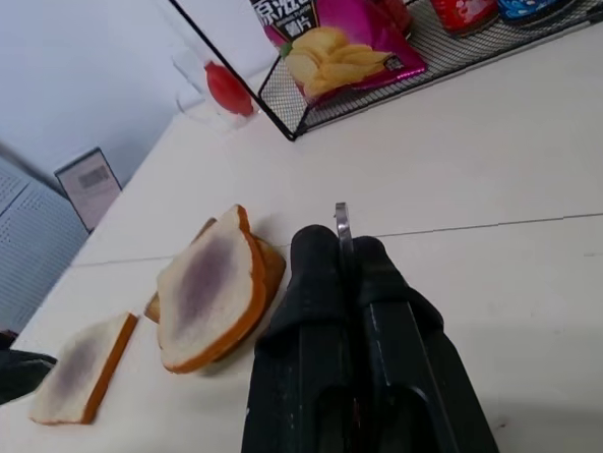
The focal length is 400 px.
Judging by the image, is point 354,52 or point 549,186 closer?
point 549,186

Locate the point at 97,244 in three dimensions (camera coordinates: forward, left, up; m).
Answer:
(0.670, 0.345, -0.031)

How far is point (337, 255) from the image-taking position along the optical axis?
89 mm

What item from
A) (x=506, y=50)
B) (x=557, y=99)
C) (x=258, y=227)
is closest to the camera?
(x=557, y=99)

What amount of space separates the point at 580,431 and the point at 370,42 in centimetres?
30.9

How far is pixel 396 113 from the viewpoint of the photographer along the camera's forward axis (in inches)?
14.07

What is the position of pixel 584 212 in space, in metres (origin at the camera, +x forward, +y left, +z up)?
(0.199, -0.141, 0.007)

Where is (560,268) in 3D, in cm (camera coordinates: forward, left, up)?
(19.0, -12.3, -2.0)

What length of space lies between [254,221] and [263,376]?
1.097 feet

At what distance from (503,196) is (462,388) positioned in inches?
7.97

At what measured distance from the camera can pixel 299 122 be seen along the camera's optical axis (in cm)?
46.6

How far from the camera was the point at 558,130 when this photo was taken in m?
0.240

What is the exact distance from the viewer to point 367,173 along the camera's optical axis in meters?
0.329

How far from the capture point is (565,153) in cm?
22.7

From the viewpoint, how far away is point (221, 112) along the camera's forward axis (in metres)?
0.569

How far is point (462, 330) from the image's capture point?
201 millimetres

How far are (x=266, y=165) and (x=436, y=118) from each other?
0.200m

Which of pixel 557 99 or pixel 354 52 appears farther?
pixel 354 52

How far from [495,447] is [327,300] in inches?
1.24

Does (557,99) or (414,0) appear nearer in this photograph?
(557,99)

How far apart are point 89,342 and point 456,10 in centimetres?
48.4

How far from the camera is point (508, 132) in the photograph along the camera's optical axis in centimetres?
26.4

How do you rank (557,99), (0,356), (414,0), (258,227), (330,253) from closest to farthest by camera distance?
(330,253)
(0,356)
(557,99)
(258,227)
(414,0)
